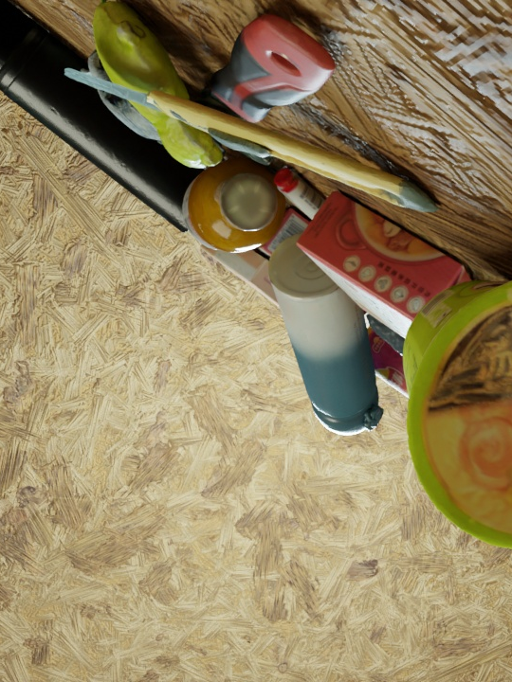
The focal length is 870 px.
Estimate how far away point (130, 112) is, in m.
0.545
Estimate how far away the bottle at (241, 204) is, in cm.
64.6
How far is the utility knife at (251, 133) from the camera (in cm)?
41.3
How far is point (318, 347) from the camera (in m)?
0.674
